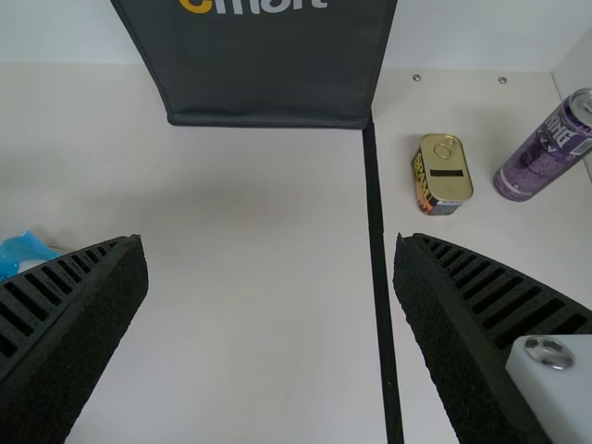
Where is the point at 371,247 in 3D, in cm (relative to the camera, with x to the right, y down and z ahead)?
(9.4, 3.3, 46.1)

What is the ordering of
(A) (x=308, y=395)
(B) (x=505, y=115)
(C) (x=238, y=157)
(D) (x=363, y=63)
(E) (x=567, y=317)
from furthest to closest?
1. (B) (x=505, y=115)
2. (C) (x=238, y=157)
3. (D) (x=363, y=63)
4. (A) (x=308, y=395)
5. (E) (x=567, y=317)

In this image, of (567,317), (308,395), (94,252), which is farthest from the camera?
(308,395)

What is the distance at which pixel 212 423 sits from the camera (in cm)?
37.6

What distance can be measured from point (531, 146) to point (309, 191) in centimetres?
27.5

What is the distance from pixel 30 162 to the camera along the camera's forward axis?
0.508m

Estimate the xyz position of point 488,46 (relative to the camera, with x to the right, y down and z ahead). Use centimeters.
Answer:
(29.9, -27.2, 56.0)

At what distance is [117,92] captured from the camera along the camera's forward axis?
1.850 ft

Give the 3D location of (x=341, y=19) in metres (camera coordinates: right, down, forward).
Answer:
(0.048, -0.217, 0.388)

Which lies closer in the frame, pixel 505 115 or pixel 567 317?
pixel 567 317

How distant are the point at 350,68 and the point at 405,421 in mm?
407

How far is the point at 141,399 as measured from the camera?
38.4 cm

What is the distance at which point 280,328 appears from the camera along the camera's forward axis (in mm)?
417

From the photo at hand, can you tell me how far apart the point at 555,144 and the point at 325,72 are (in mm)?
276

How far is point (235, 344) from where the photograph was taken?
0.409 meters

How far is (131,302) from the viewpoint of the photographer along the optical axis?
104mm

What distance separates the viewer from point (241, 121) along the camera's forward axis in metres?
0.529

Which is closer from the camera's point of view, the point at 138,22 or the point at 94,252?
the point at 94,252

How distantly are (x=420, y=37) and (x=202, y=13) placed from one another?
33.9 cm

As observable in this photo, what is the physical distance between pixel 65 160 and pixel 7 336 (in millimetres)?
529

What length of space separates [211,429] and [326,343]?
149 mm

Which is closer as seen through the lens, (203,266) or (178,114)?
(203,266)

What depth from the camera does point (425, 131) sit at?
0.540 m
